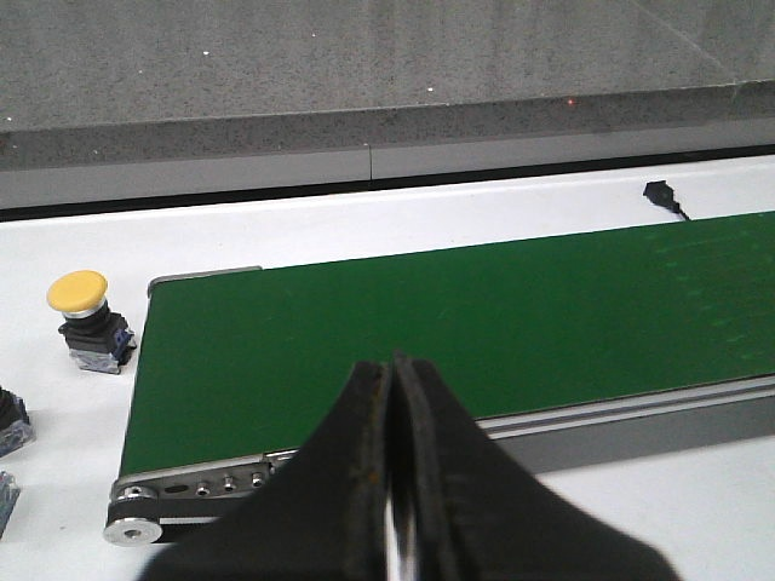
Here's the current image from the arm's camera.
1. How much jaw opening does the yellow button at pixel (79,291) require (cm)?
About 3.8 cm.
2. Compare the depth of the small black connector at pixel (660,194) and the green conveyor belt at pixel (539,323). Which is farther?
The small black connector.
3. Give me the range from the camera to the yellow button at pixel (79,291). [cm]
About 40.9 cm.
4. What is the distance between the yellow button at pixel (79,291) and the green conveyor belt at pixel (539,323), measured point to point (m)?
About 0.313 m.
